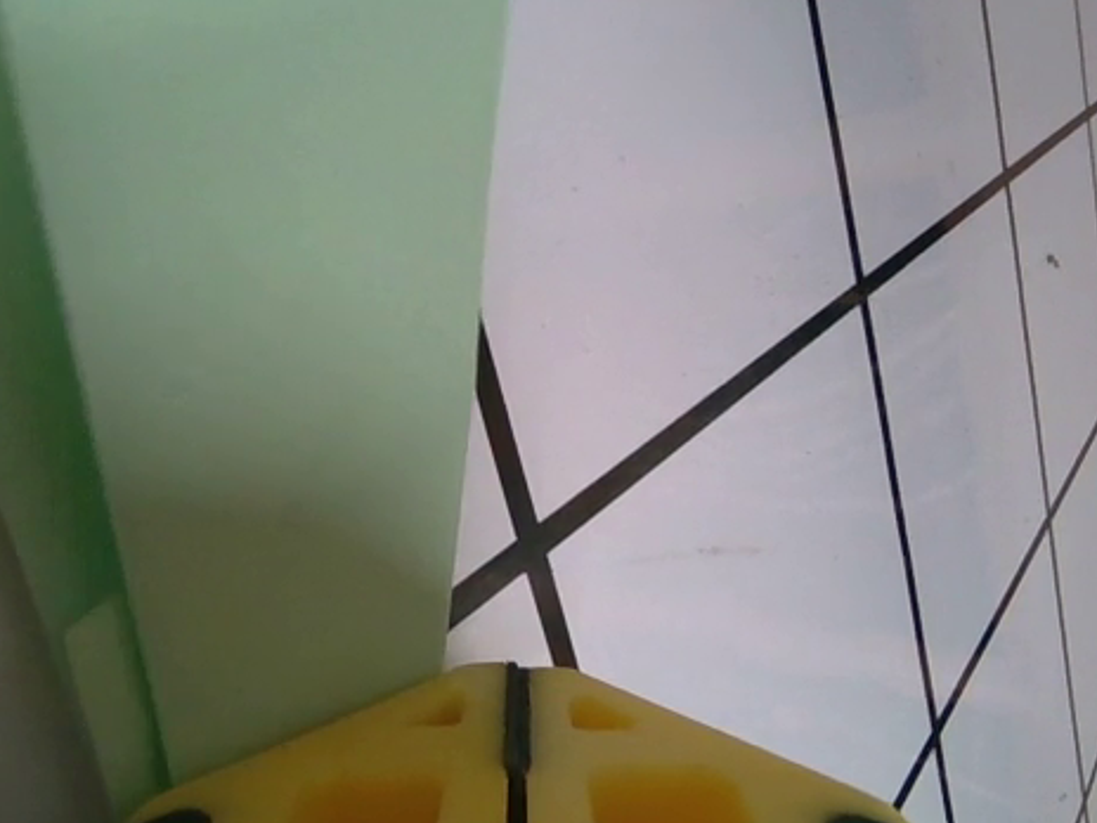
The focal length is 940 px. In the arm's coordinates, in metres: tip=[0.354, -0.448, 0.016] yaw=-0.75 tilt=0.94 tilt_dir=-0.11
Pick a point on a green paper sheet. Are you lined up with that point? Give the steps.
Green paper sheet: pixel (254, 10)
Spot straight below the gripper: (458, 695)
Gap right in the picture ≈ -0.034 m
Gap up in the picture ≈ 0.060 m
Picture right, in the arm's axes = (cos(yaw), sin(yaw)) = (cos(-0.75), sin(-0.75)) = (0.732, -0.682)
Picture up, in the arm's axes = (-sin(yaw), cos(yaw)) = (0.682, 0.732)
Move = gap right × picture right + gap up × picture up = -0.034 × (0.732, -0.682) + 0.060 × (0.682, 0.732) = (0.016, 0.067) m
Goal = tip + move = (0.354, -0.448) + (0.016, 0.067) = (0.370, -0.381) m
Distance to move = √(0.016² + 0.067²) = 0.069 m
Lined up (within 0.02 m)? 0.069 ≥ 0.02, so no
